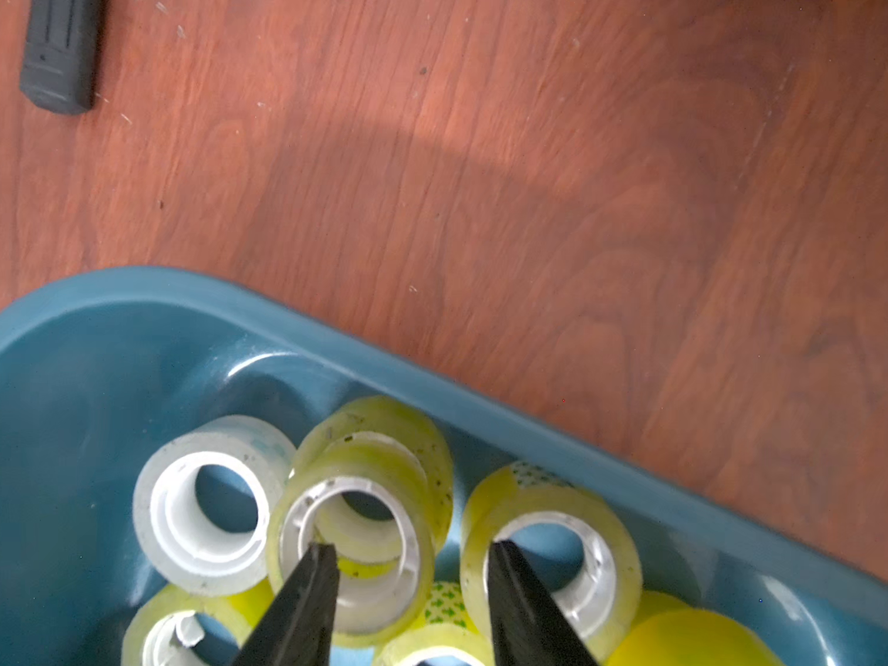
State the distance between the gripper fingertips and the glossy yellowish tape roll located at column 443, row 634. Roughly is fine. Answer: I estimate 0.03m.
